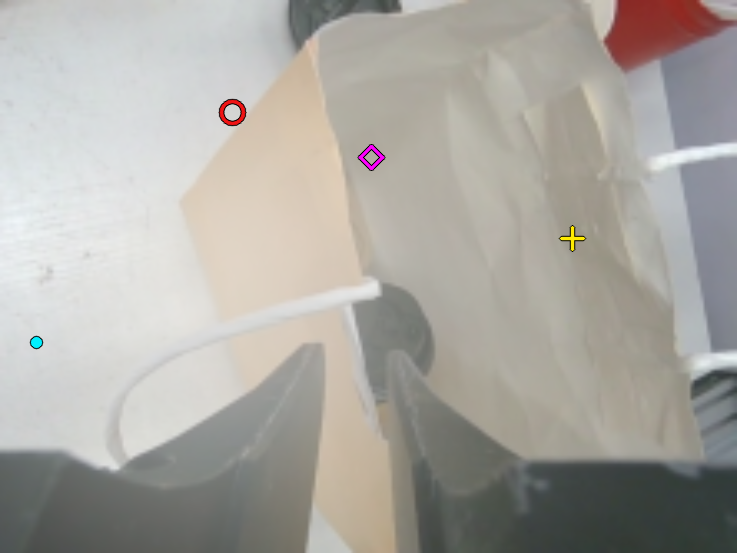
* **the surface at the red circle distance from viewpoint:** 0.40m
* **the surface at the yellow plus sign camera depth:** 0.24m
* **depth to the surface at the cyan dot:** 0.34m
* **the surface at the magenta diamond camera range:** 0.34m
